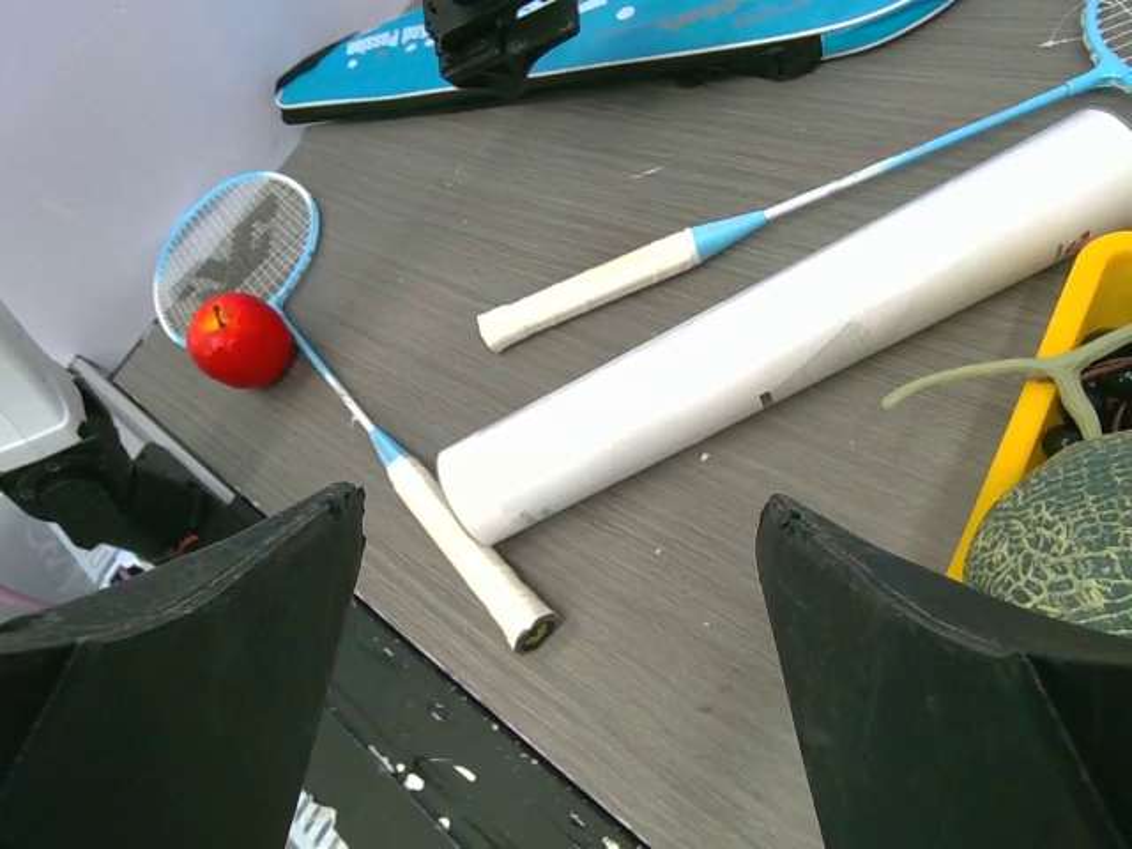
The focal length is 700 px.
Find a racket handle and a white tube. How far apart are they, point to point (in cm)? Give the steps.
Racket handle: at (504, 326), depth ~ 48.7 cm
White tube: at (996, 225), depth ~ 35.2 cm
Gap across the image ~ 26.6 cm
Depth gap = 48.7 - 35.2 = 13.5 cm
Distance = sqrt(gap across the image**2 + depth gap**2) = sqrt(26.6**2 + 13.5**2) = 29.8 cm
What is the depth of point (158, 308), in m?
0.704
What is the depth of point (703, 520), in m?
0.394
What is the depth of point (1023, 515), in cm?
22.5
